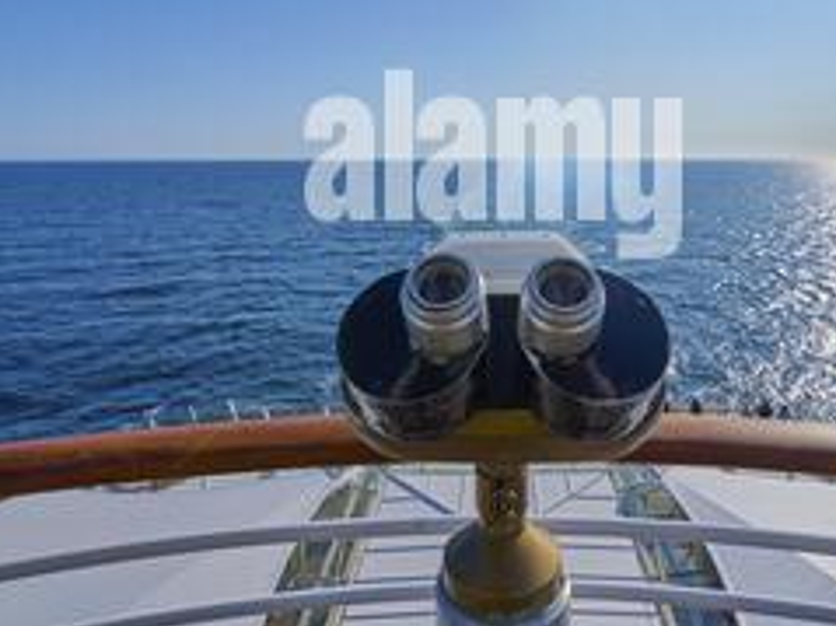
> At what distance from the camera does the binoculars at (505, 354) appear (millimetres)? Leave out the unit.
856
